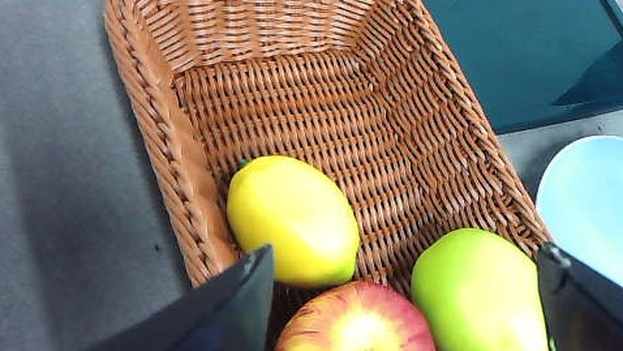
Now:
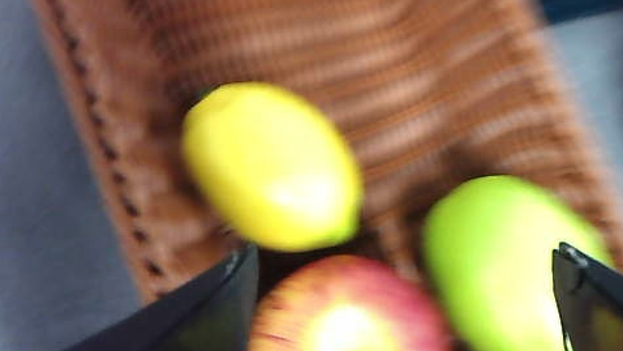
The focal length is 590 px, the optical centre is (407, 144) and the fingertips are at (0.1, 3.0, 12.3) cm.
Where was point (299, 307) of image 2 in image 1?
[326, 310]
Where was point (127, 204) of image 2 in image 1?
[194, 233]
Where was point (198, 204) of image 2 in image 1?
[236, 249]
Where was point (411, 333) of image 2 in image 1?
[413, 331]
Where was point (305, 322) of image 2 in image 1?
[332, 320]
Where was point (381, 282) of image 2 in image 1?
[388, 294]
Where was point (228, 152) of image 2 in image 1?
[265, 202]
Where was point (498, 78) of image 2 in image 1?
[467, 159]
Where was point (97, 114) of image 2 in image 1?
[174, 168]
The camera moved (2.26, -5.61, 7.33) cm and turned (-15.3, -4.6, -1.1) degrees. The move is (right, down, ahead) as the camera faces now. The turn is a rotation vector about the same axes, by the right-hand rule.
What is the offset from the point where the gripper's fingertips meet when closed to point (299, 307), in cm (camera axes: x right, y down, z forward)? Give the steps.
Match in image 1: (326, 310)
Lens distortion: small
With the camera's turn undone = (326, 310) rotated by (15.3, 4.6, 1.1) degrees = (375, 147)
Disparity in y = 147 − 307 = -160 px
Pixels from centre = 147 − 144 = 3 px
Depth = (focal length × move down − pixels from centre × move ahead) / disparity = (590 × (-5.61) − 3 × 7.33) / (-160) = (-3309.9 − 21.99) / (-160) = -3331.89 / (-160) = 20.8 cm
Right of the camera = (x − centre x) × depth / focal length = (299 − 407) × 20.8 / 590 = -3.8 cm
Down from the camera = (y − centre y) × depth / focal length = (307 − 144) × 20.8 / 590 = 5.7 cm
Offset = (right, down, depth) − fingertips = (-3.8, 5.7, 20.8) − (0.1, 3.0, 12.3) = (-3.9, 2.7, 8.5) cm
Would closing now pinch that exact spot? no
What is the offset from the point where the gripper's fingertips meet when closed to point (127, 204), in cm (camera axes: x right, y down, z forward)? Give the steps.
Match in image 1: (194, 233)
Lens distortion: small
With the camera's turn undone = (194, 233) rotated by (15.3, 4.6, 1.1) degrees = (247, 71)
Disparity in y = 71 − 204 = -133 px
Pixels from centre = 71 − 144 = -73 px
Depth = (focal length × move down − pixels from centre × move ahead) / disparity = (590 × (-5.61) − (-73) × 7.33) / (-133) = (-3309.9 − (-535.09)) / (-133) = -2774.81 / (-133) = 20.9 cm
Right of the camera = (x − centre x) × depth / focal length = (127 − 407) × 20.9 / 590 = -9.9 cm
Down from the camera = (y − centre y) × depth / focal length = (204 − 144) × 20.9 / 590 = 2.1 cm
Offset = (right, down, depth) − fingertips = (-9.9, 2.1, 20.9) − (0.1, 3.0, 12.3) = (-10.0, -0.9, 8.6) cm
Would closing now pinch that exact spot? no
